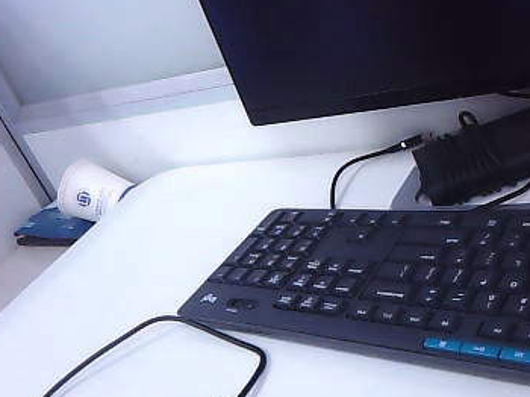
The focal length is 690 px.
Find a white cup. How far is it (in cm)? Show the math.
Position in the image: (88, 191)
Endpoints: (80, 217), (103, 168)
Span in the image = √((103 − 80)² + (217 − 168)²) = 54 px
Physical span ≈ 6.6 cm
Distance from the camera = focal length × physical span ÷ span in the image = 690 × 6.6 ÷ 54 = 84.3 cm
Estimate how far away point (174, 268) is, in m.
0.62
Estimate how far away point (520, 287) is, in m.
0.40
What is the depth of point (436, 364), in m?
0.41
